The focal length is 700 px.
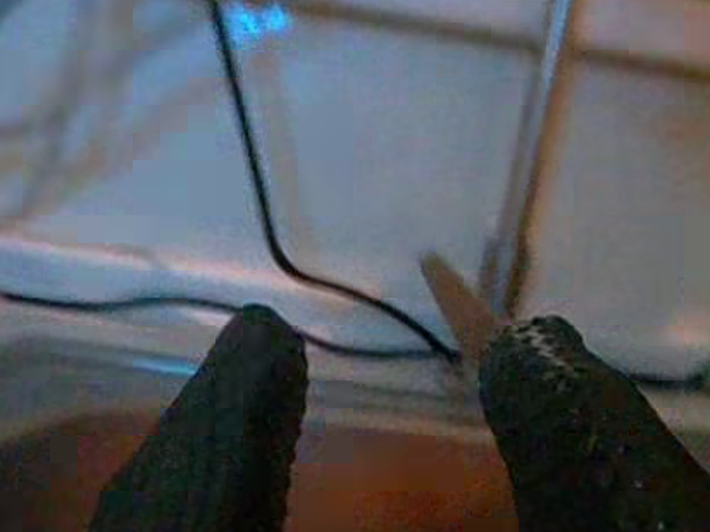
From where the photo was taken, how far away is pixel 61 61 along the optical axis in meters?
0.392

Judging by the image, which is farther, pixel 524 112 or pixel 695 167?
pixel 695 167

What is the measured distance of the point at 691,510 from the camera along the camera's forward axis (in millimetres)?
62

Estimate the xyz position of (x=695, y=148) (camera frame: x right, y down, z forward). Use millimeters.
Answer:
(208, -71, 420)

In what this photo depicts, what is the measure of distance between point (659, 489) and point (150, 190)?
392 millimetres

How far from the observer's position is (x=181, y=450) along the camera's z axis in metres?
0.068

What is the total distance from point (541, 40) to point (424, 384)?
197 mm

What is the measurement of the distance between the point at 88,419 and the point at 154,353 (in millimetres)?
63

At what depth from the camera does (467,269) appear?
0.432 m

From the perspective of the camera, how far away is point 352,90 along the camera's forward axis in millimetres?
404

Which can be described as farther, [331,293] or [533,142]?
[331,293]

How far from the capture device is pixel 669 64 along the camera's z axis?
39.4 cm

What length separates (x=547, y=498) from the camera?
0.077 m

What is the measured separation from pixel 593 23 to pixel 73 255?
1.094ft

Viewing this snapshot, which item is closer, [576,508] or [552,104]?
[576,508]

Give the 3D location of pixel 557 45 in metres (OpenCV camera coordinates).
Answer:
(0.103, -0.113, 0.354)

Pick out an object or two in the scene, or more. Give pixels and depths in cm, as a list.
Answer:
- thin faucet stem (545, 93): 36.0 cm

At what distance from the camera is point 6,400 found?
0.306 meters
